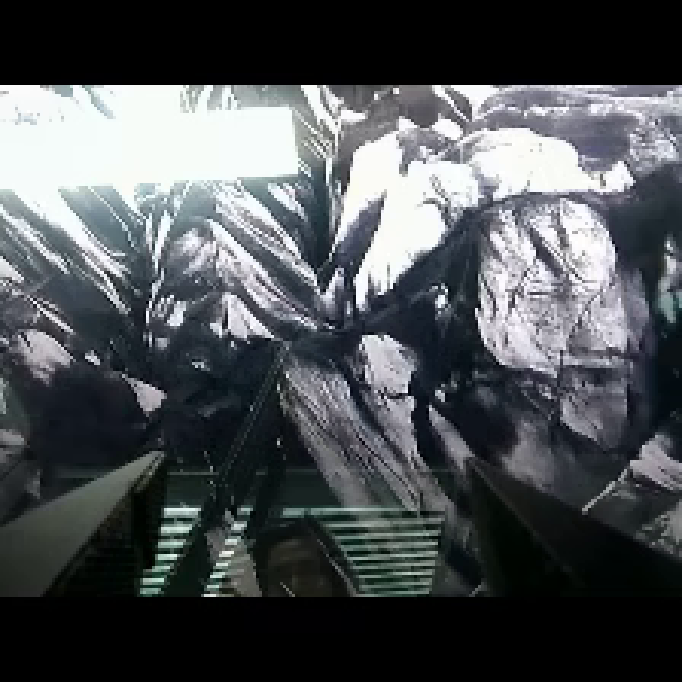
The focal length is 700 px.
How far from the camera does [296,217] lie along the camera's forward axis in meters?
0.30

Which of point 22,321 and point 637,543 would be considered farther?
point 22,321

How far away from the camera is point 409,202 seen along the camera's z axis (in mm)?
293

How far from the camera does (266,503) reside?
1.290 ft

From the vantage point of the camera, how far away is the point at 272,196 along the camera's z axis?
30.1 cm

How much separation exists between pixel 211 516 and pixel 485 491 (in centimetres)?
27.7

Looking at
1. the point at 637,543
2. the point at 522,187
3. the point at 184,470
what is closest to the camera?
the point at 637,543

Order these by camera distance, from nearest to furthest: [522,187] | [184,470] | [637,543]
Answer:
1. [637,543]
2. [522,187]
3. [184,470]

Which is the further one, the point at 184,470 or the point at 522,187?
the point at 184,470

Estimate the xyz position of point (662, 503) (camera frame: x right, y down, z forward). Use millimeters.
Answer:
(179, 61, 343)

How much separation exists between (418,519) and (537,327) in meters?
0.13

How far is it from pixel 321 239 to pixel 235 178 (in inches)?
1.77

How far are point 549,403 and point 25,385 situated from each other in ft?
0.89

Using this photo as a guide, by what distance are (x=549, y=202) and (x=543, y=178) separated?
1.0 cm

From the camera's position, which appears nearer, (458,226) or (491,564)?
(491,564)

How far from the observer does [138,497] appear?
0.14 metres

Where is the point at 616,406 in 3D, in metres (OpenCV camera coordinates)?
(0.147, 0.013, 0.322)

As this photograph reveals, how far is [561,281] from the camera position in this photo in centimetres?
29.7

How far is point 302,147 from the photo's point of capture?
28.9 cm

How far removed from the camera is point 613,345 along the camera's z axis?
1.007 feet

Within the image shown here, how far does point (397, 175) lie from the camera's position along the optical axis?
28.8cm

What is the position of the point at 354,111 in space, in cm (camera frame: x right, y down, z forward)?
(2.3, -10.7, 27.9)

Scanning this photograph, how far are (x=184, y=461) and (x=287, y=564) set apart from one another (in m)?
0.09
